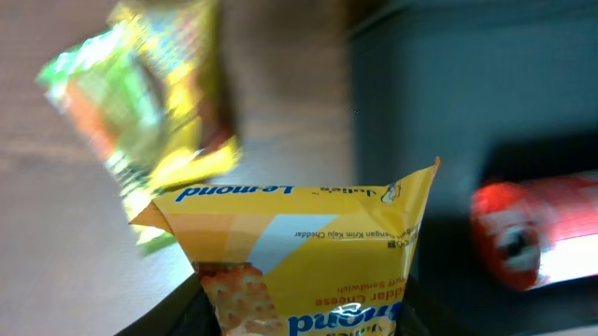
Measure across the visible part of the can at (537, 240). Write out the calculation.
True size ≈ 6.6 cm
Endpoints: (531, 180), (543, 284)
Size in pixels = √((543 - 531)² + (284 - 180)²) = 105 px
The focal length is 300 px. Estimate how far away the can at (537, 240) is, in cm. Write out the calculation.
Depth = focal length × true size / size in pixels = 300 × 6.6 / 105 = 18.9 cm
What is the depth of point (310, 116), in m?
0.208
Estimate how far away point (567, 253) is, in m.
0.173
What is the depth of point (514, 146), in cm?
22.7
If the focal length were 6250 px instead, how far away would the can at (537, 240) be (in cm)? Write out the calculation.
Depth = focal length × true size / size in pixels = 6250 × 6.6 / 105 = 392.9 cm
